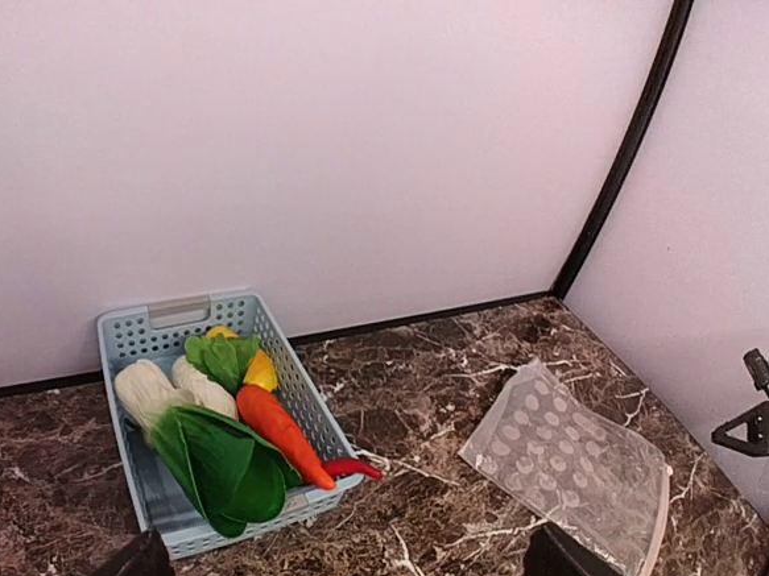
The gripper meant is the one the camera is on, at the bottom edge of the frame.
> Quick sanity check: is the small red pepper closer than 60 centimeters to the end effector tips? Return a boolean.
True
